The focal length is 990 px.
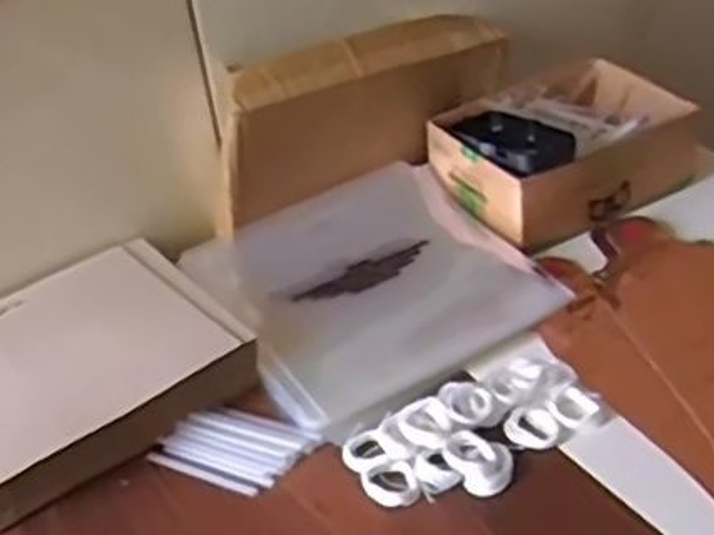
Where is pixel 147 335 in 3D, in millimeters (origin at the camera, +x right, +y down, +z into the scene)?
(-142, 46, 674)

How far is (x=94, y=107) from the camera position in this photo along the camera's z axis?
1040 mm

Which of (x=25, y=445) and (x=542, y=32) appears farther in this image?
(x=542, y=32)

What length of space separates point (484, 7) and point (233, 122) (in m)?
0.48

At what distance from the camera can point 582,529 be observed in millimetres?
559

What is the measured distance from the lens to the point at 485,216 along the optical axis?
774 mm

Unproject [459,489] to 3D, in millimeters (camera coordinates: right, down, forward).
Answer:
(61, 132, 590)

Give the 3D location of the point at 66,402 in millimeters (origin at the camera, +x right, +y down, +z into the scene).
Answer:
(-186, 86, 635)

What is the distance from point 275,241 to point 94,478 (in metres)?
0.22

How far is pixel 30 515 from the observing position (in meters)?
0.60

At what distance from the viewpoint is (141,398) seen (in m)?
0.64

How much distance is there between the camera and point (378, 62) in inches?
29.37

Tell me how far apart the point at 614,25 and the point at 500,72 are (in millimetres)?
300

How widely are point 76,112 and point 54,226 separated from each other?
14.9 centimetres

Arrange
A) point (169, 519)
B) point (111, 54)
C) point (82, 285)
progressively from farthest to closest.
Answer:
point (111, 54) > point (82, 285) > point (169, 519)

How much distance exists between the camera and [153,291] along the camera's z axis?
0.70 metres

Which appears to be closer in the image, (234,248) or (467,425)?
(467,425)

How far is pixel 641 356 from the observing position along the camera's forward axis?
0.65m

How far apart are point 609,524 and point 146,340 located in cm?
32.1

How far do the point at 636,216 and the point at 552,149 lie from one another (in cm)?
10.1

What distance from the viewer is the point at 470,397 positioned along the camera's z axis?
24.87 inches

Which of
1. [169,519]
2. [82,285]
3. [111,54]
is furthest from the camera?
[111,54]
